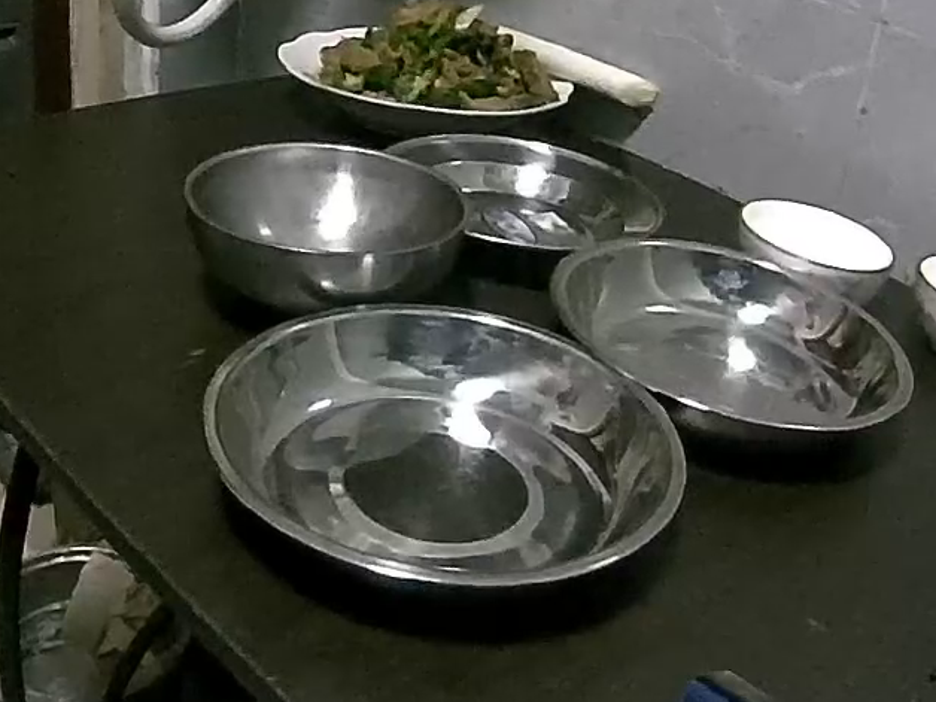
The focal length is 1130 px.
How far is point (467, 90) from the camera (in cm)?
67.5
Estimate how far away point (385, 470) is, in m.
0.403
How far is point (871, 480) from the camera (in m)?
0.417
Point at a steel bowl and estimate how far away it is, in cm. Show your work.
Pixel: (418, 446)
Edge pixels: (206, 434), (685, 463)
Apparent size = √((685 − 206)² + (463 − 434)²) = 480 px
True size ≈ 16.0 cm
Distance from the camera = focal length × true size / apparent size = 1130 × 16.0 / 480 = 37.7 cm
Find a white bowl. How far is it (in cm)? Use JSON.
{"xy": [823, 245], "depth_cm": 55.6}
